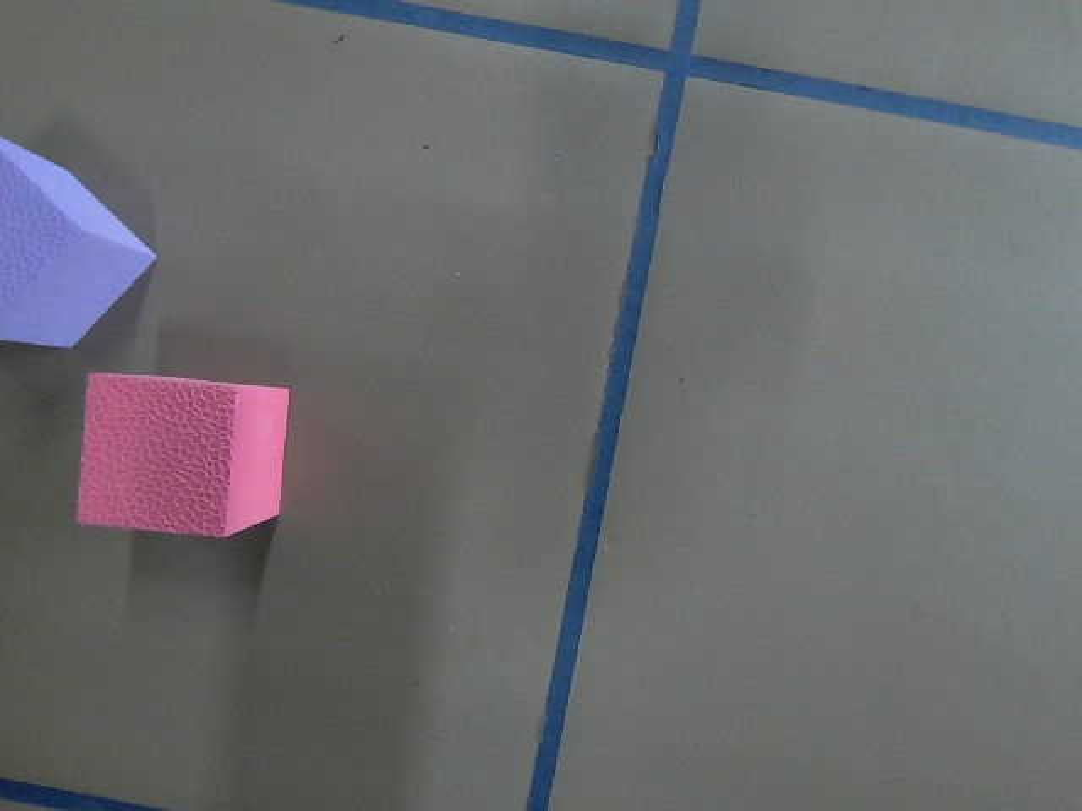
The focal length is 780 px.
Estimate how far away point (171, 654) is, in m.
0.37
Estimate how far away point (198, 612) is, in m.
0.37
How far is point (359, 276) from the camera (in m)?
0.37
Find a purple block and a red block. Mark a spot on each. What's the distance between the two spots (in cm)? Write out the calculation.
Purple block: at (51, 264), depth ≈ 31.2 cm
Red block: at (181, 453), depth ≈ 31.0 cm
Difference across the image ≈ 9.3 cm
Depth difference = 31.2 − 31.0 = 0.2 cm
Straight-line distance = √(difference across the image² + depth difference²) = √(9.3² + 0.2²) = 9.3 cm
